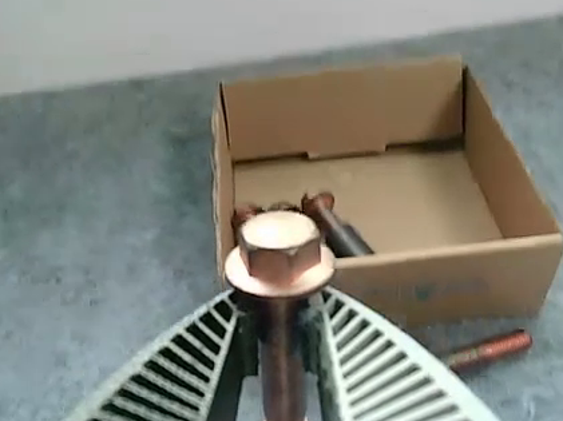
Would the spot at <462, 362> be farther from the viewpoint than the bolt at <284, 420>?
yep
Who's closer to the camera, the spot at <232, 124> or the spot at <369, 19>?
the spot at <232, 124>
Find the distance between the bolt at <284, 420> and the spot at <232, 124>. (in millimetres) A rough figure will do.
260 mm
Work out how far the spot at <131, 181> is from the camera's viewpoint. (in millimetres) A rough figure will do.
385 mm
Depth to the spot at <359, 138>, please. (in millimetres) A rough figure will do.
380 mm
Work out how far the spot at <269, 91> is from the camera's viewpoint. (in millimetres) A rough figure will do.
364 mm
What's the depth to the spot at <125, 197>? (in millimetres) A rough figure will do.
374 mm
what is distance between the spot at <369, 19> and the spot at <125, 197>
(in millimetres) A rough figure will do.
248 mm
